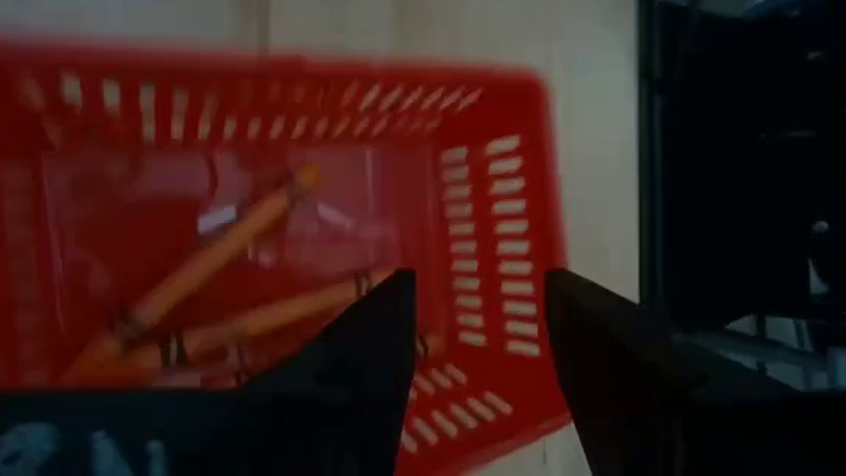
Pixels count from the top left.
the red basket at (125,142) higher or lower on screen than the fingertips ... higher
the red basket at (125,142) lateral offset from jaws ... 0.103 meters to the left
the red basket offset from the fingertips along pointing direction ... 0.042 meters
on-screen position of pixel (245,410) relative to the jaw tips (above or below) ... below
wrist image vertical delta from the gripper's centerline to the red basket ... 0.026 meters up
